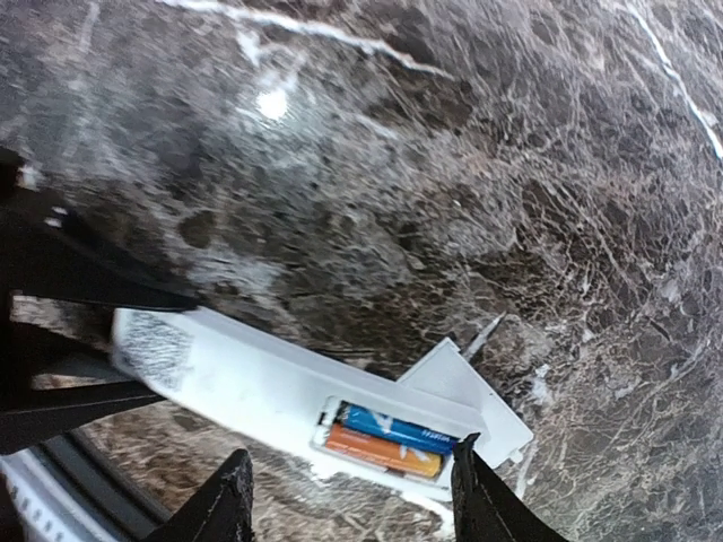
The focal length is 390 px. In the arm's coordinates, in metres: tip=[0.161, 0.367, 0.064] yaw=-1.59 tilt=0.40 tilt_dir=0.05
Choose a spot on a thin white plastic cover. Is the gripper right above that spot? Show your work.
Thin white plastic cover: at (267, 388)
Going straight down, the gripper lands at: (355, 418)
Gap right in the image ≈ -0.030 m
Gap up in the image ≈ 0.010 m
Image right, in the arm's axes = (cos(yaw), sin(yaw)) = (cos(-1.59), sin(-1.59)) = (-0.019, -1.000)
Image up, in the arm's axes = (-sin(yaw), cos(yaw)) = (1.000, -0.019)
Move = gap right · image right + gap up · image up = -0.030 · (-0.019, -1.000) + 0.010 · (1.000, -0.019) = (0.011, 0.030) m
Goal = tip + move = (0.161, 0.367) + (0.011, 0.030) = (0.172, 0.397) m
Distance to move = √(0.011² + 0.030²) = 0.032 m
Lined up (within 0.02 m)? 0.032 ≥ 0.02, so no
